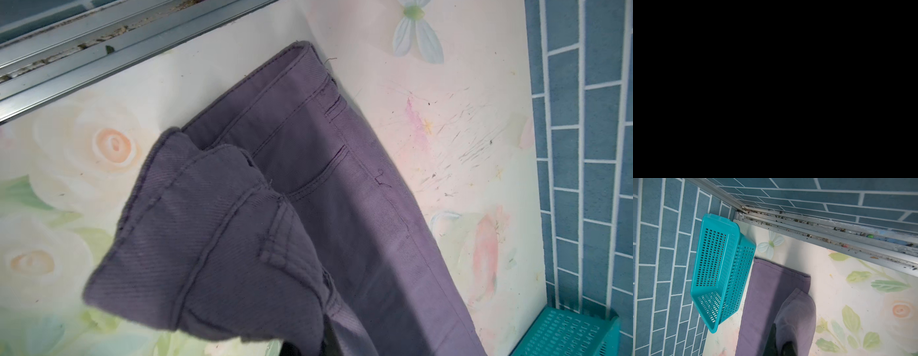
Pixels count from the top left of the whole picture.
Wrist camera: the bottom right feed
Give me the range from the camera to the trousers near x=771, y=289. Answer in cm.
Looks like 34.0 cm.
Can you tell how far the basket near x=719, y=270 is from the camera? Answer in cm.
50.6 cm from the camera.
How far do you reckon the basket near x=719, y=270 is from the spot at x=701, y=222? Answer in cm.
About 21.1 cm apart.
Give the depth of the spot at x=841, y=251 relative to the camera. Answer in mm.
I'd say 236 mm.
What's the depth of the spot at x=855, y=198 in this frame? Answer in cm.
About 16.5 cm.
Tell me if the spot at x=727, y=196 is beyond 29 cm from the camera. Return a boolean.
True
